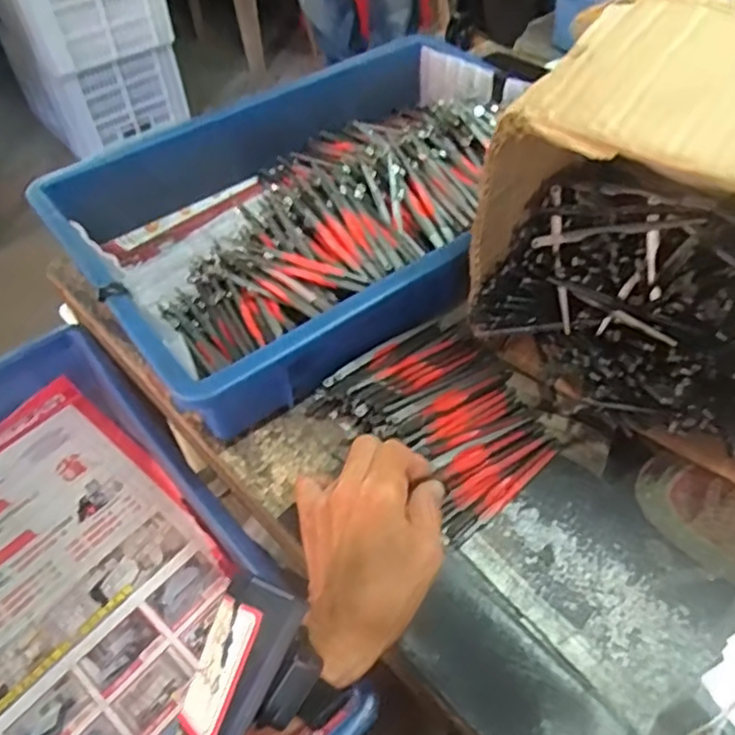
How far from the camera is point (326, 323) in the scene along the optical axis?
412 millimetres

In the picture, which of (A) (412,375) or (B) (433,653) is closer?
(B) (433,653)

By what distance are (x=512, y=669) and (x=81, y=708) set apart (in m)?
0.302

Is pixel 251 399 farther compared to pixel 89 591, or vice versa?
pixel 89 591

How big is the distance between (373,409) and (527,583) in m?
0.142

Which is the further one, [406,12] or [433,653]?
[406,12]

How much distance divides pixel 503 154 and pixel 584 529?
0.758 ft

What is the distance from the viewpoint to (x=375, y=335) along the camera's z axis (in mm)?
468

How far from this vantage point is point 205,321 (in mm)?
460

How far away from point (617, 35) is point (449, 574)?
305 mm

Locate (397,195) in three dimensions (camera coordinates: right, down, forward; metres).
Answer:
(0.022, -0.128, 0.477)

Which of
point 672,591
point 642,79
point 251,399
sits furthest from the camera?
point 251,399

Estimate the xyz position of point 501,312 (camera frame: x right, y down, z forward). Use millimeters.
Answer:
(93, -38, 445)

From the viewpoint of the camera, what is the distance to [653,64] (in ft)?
1.045

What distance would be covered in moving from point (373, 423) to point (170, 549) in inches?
8.42

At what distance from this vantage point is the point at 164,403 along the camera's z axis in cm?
47.7

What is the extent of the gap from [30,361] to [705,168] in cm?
53.7

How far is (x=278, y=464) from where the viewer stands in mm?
437

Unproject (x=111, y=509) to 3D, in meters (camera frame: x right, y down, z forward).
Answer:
(-0.215, 0.119, 0.540)

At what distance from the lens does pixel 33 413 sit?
59.5 centimetres

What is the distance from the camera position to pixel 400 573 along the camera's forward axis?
31.4cm

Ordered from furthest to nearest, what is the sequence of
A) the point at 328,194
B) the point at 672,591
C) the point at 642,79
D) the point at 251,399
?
the point at 328,194
the point at 251,399
the point at 672,591
the point at 642,79

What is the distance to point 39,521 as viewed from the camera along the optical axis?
1.748 ft
